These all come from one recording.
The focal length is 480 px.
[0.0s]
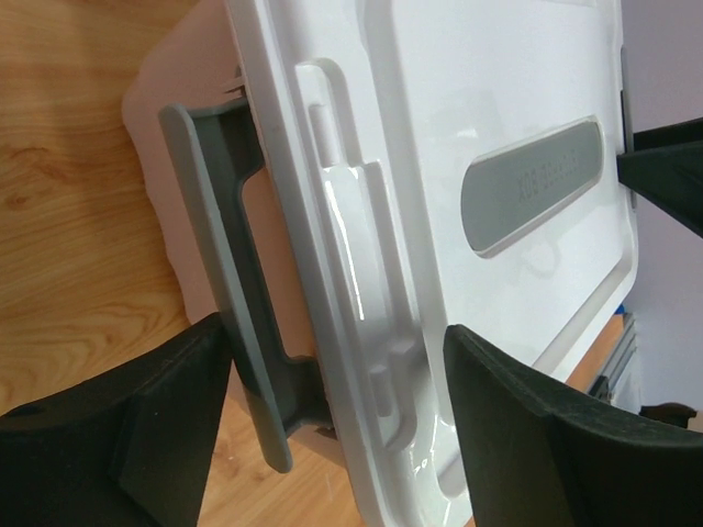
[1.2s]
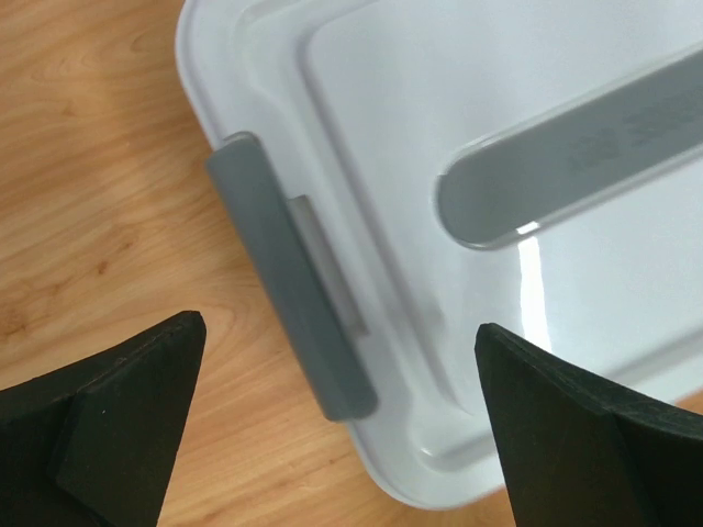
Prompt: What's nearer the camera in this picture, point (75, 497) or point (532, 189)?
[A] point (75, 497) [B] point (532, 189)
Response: A

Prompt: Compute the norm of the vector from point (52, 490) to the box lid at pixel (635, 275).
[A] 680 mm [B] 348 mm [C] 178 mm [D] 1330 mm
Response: C

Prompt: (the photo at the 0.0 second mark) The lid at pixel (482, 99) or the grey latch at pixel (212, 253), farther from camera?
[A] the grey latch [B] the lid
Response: B

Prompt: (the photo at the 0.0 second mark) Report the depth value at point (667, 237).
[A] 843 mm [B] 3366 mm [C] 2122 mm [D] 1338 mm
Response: A

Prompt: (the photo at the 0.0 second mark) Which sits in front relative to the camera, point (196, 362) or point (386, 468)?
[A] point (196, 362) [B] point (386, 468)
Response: A

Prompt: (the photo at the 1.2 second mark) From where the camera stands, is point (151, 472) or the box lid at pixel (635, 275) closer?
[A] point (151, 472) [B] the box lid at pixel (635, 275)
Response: A

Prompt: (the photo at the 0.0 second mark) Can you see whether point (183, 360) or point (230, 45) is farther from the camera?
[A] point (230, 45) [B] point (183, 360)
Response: A

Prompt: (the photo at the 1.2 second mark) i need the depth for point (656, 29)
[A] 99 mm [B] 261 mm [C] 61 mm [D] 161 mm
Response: D

